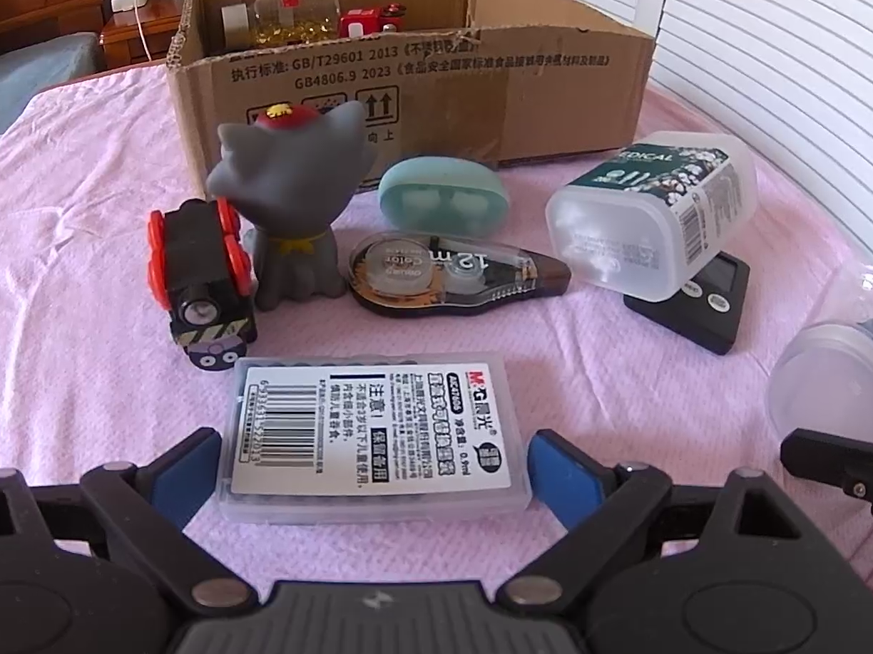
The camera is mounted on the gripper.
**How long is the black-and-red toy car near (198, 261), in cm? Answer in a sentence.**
At its longest, the black-and-red toy car near (198, 261) measures roughly 5.7 cm.

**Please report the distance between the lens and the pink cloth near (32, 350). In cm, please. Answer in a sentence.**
The distance between the lens and the pink cloth near (32, 350) is 17.9 cm.

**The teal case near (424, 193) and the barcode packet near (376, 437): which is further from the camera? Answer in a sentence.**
As for the teal case near (424, 193) and the barcode packet near (376, 437), the farther away is the teal case.

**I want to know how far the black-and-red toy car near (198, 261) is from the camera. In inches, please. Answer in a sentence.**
In camera coordinates, the black-and-red toy car near (198, 261) has a depth of 5.9 in.

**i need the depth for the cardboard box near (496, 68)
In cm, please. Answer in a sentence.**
Relative to the camera, the cardboard box near (496, 68) sits at a depth of 22.4 cm.

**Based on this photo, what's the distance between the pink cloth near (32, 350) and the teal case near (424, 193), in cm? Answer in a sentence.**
Measured in 3D, the distance from the pink cloth near (32, 350) to the teal case near (424, 193) is 17.5 cm.

